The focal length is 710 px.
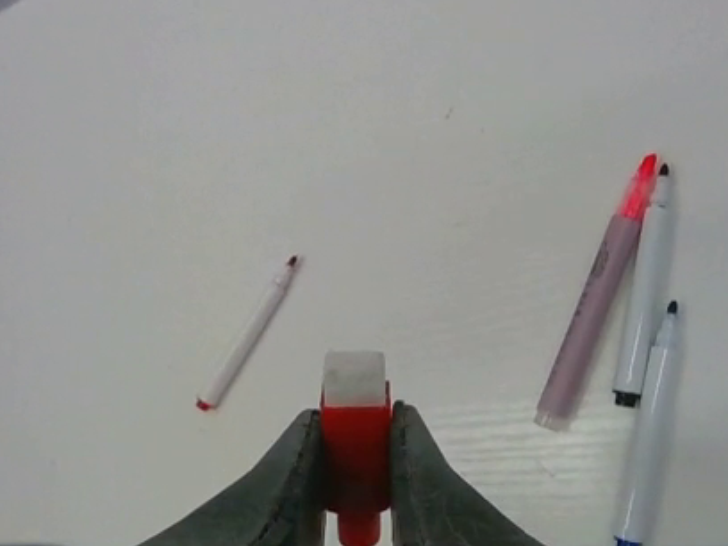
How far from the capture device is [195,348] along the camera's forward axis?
1.172 ft

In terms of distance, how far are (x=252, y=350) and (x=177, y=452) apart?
67mm

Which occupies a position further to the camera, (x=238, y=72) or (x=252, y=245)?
(x=238, y=72)

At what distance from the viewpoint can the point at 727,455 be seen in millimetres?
221

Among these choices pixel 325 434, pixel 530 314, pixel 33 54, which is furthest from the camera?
pixel 33 54

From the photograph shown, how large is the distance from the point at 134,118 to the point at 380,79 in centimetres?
16.9

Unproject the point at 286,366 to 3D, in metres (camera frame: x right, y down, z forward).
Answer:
(-0.036, 0.043, 0.324)

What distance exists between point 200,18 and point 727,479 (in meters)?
0.353

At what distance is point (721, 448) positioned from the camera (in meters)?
0.222

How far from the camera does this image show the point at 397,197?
313 mm

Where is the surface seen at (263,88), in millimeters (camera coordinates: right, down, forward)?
(-52, -94, 372)

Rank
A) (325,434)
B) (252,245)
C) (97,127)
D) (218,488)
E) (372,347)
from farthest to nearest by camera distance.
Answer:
(97,127)
(252,245)
(218,488)
(372,347)
(325,434)

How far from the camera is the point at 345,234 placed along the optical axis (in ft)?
1.061

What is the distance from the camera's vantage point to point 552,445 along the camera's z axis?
0.825 ft

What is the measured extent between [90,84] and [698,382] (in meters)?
0.394

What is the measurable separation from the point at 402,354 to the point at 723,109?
15.0 centimetres

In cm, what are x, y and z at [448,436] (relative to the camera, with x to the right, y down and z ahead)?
(3.3, 6.5, 27.4)

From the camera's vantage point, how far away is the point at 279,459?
109 millimetres

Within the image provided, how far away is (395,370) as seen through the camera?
29.3 centimetres

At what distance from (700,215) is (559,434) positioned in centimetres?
9.2

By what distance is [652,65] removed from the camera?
266mm

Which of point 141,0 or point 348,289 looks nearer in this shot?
point 348,289

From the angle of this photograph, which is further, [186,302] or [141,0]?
[141,0]
